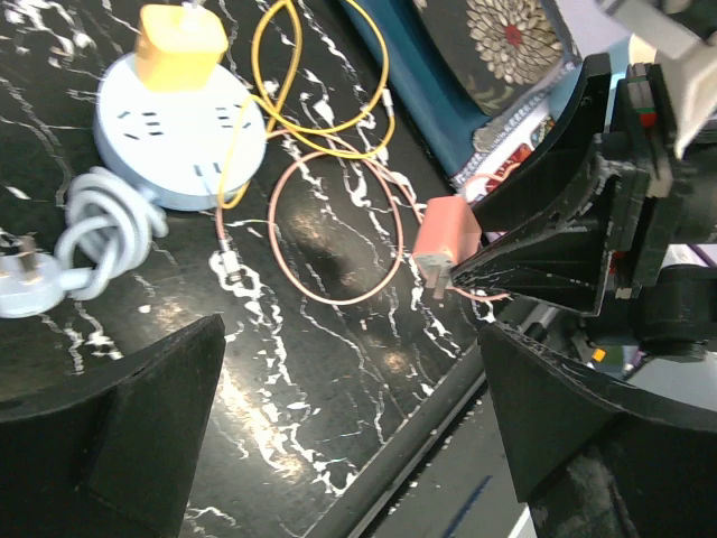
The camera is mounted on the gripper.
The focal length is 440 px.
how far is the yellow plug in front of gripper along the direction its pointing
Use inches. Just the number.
6.5
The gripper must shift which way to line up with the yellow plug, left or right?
left
